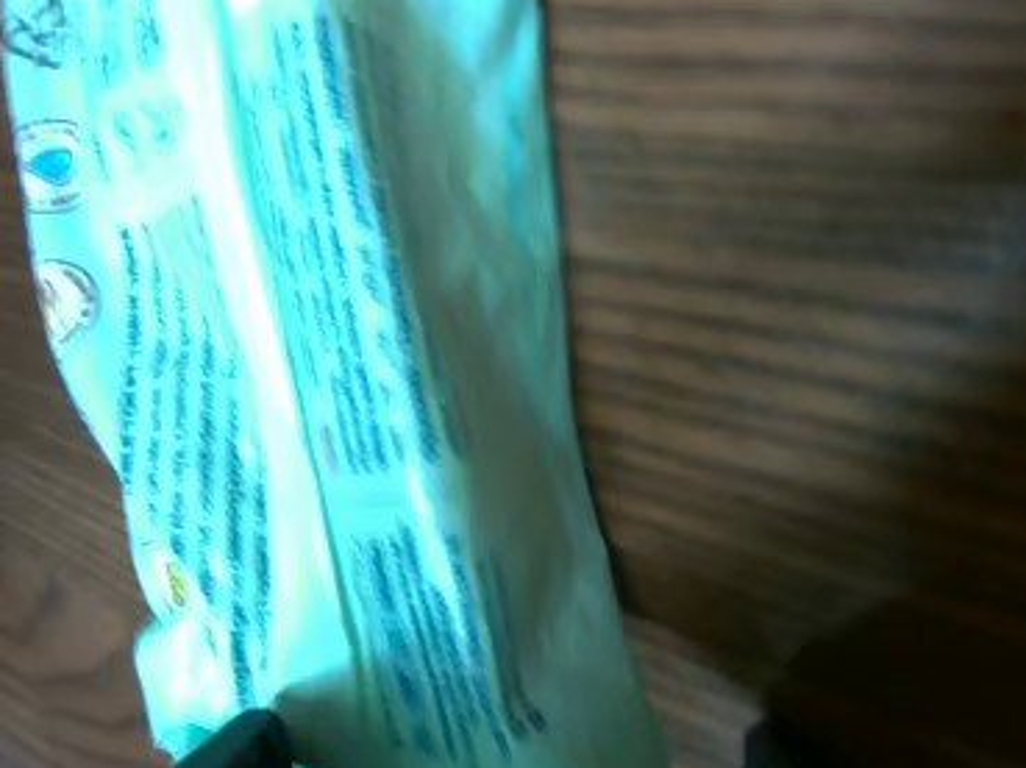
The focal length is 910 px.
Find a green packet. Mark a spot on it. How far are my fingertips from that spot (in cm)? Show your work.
Where the fingertips would meet: at (523, 761), depth ≈ 9.5 cm
Green packet: at (276, 104), depth ≈ 8.3 cm
Ahead = object depth - fingertip depth = 8.3 - 9.5 = -1.2 cm
Right of the fingertips ≈ -2.3 cm
Down from the fingertips ≈ -6.5 cm
Straight-line distance = sqrt(ahead^2 + right^2 + down^2) = sqrt((-1.2)^2 + (-2.3)^2 + (-6.5)^2) = 7.0 cm
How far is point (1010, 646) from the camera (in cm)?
8.3
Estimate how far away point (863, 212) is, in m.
0.082
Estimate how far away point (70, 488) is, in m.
0.176
